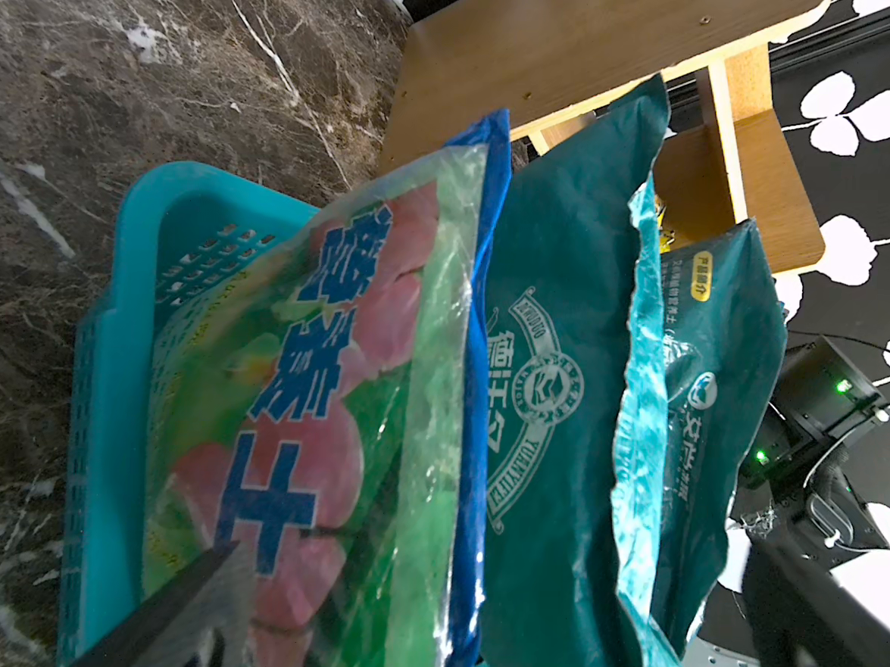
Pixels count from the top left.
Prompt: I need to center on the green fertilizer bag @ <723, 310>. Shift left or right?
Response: right

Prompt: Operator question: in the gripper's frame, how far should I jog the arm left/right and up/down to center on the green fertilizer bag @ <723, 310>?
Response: right 106 millimetres, then down 33 millimetres

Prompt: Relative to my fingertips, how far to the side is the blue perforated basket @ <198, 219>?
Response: left 127 millimetres

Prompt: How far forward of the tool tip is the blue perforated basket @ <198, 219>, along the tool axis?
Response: around 141 millimetres

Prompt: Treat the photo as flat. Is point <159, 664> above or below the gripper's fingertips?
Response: below

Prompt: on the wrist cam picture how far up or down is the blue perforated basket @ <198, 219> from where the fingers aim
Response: up 12 millimetres

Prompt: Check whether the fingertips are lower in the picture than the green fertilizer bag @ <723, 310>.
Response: yes

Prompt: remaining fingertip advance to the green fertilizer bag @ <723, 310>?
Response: around 148 millimetres

